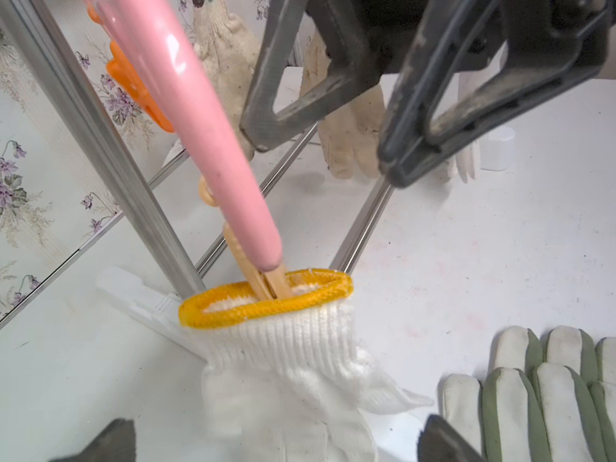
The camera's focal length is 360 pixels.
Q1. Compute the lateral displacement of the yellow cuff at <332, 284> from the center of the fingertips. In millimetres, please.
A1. right: 22 millimetres

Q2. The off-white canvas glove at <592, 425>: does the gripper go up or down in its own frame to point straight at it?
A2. down

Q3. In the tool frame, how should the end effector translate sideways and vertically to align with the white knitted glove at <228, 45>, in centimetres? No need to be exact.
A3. left: 6 centimetres, up: 8 centimetres

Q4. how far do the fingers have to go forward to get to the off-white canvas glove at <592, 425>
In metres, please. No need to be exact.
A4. approx. 0.11 metres

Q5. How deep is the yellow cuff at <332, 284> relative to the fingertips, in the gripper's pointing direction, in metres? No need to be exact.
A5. approx. 0.06 metres

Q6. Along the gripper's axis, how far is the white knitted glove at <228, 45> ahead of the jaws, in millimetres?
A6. approx. 430 millimetres

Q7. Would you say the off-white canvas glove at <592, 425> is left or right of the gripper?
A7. right

